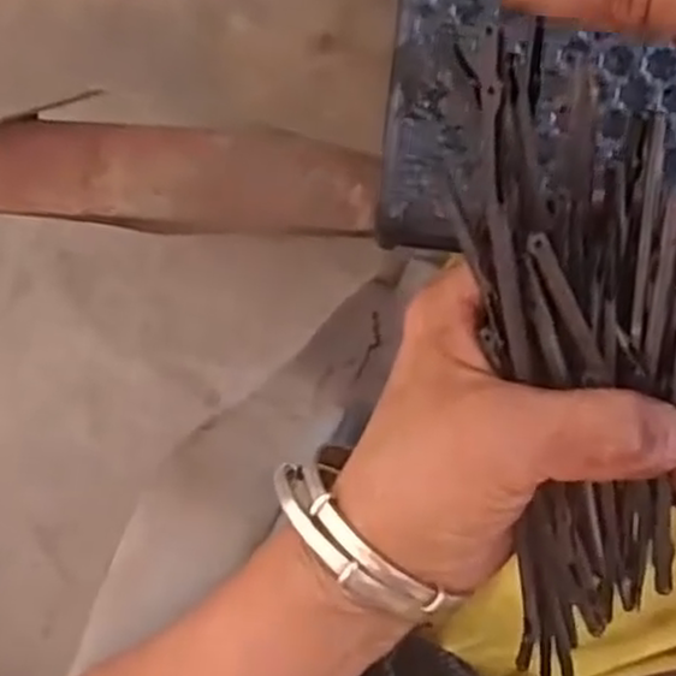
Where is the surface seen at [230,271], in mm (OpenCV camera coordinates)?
(-109, -67, 879)

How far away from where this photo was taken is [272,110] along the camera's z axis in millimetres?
335

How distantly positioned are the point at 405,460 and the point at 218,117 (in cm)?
18.2

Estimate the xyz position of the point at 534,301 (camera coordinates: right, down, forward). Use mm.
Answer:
(47, -9, 205)

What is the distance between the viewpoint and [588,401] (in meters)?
0.203

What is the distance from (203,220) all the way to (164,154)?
0.031m

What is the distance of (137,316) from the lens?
2.922 ft

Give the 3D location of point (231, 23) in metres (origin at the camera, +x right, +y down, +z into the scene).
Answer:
(-0.040, -0.120, 0.331)

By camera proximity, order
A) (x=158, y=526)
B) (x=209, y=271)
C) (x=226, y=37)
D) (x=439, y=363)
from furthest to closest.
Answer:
1. (x=209, y=271)
2. (x=226, y=37)
3. (x=158, y=526)
4. (x=439, y=363)

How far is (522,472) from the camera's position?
20.6 cm

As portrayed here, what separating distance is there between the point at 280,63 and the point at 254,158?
0.132ft

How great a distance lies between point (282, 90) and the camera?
33.2cm

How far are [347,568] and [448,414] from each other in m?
0.054

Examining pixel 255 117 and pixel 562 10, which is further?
pixel 255 117

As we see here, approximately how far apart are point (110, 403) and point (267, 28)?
0.636 meters

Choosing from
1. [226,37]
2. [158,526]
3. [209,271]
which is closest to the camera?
[158,526]

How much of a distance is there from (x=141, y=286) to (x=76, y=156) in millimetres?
539

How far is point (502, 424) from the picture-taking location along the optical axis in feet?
0.677

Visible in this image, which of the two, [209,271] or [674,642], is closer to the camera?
[674,642]

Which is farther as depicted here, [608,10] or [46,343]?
[46,343]

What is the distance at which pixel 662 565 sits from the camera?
0.242 meters

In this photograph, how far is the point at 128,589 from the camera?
0.291 m

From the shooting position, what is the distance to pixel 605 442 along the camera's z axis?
20.0 centimetres
